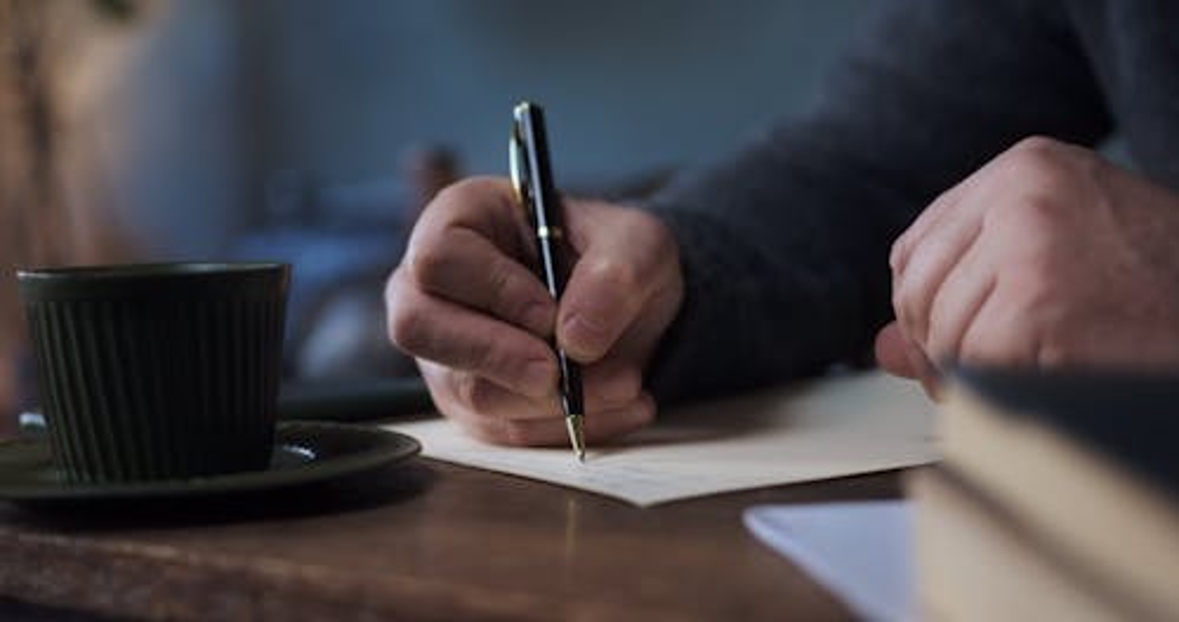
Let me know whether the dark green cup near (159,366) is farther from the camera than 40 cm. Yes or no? yes
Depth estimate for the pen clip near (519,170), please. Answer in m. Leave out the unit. 0.979
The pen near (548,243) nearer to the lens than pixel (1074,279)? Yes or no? no
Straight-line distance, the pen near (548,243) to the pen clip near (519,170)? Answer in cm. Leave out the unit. 5.5
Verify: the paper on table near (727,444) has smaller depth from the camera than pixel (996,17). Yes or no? yes
